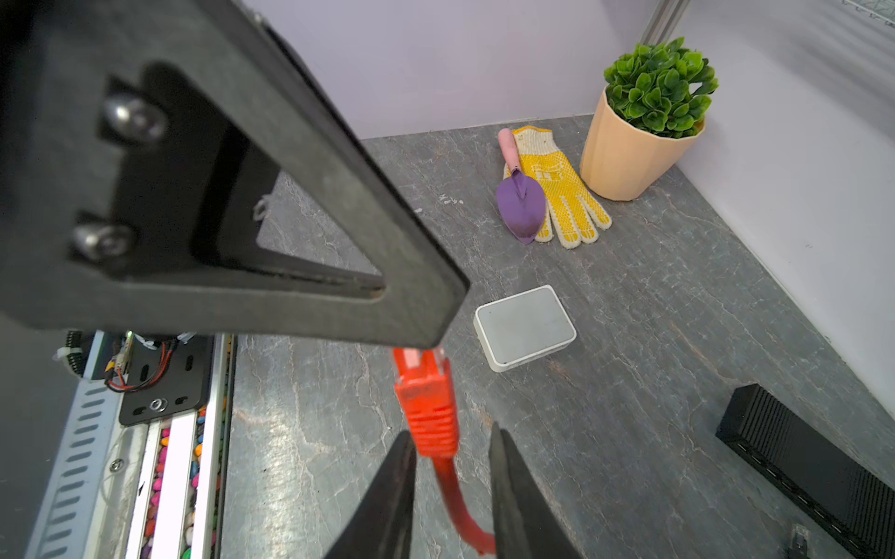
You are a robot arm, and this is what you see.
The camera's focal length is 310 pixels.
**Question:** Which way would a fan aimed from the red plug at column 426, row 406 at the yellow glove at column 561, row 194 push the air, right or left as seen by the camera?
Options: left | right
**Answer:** right

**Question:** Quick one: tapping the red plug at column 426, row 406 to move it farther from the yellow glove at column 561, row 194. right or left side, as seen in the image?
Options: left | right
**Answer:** right

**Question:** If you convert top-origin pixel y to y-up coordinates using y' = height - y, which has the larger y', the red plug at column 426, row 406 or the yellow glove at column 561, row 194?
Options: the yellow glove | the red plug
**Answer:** the yellow glove

